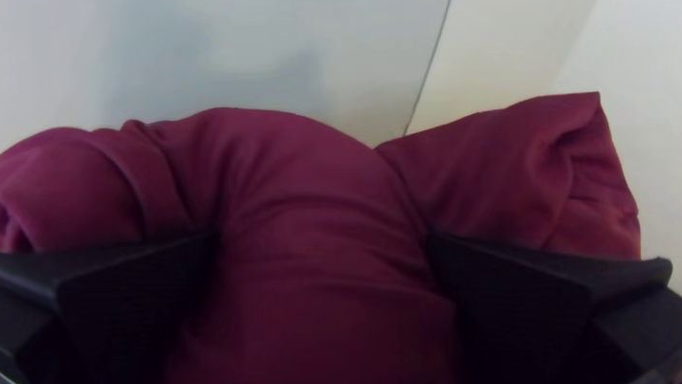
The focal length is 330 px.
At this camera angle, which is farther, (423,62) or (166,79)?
(423,62)

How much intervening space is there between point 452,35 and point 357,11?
0.782ft

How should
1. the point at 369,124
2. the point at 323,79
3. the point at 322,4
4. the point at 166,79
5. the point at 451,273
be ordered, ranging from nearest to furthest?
the point at 451,273
the point at 166,79
the point at 322,4
the point at 323,79
the point at 369,124

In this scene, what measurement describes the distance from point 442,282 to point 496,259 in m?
0.030

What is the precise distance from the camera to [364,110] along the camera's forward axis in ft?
1.839

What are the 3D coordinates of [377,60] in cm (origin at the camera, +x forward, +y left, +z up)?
(48.0, -5.8, 20.2)

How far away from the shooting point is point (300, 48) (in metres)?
0.385

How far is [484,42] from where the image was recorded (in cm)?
59.8

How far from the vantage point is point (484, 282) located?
0.247 ft

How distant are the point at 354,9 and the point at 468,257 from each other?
1.276 ft

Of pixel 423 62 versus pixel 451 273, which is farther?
pixel 423 62

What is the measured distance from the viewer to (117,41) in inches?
9.45

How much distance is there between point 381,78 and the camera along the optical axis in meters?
0.516

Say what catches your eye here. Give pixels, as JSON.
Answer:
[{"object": "dark maroon cloth", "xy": [318, 218]}]

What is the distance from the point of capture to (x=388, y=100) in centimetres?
57.6

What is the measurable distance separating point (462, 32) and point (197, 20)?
0.469 meters

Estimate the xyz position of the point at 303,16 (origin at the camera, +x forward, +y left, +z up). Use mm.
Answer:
(349, 43, 207)

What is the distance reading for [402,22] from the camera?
0.442 metres
